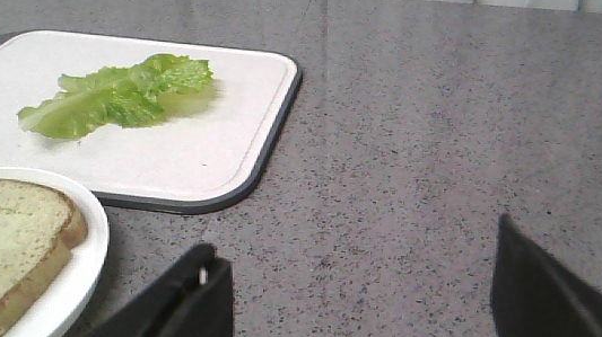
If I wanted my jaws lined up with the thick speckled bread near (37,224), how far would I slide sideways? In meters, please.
0.195 m left

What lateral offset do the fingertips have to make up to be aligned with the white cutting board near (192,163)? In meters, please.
0.124 m left

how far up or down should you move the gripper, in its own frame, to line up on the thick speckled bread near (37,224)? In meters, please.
0.105 m down

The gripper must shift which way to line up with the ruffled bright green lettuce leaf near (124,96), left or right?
Left

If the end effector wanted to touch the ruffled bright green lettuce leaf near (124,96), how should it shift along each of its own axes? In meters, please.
0.195 m left, 0.070 m down, 0.352 m forward

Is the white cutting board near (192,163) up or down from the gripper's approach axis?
Down

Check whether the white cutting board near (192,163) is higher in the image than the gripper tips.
Yes

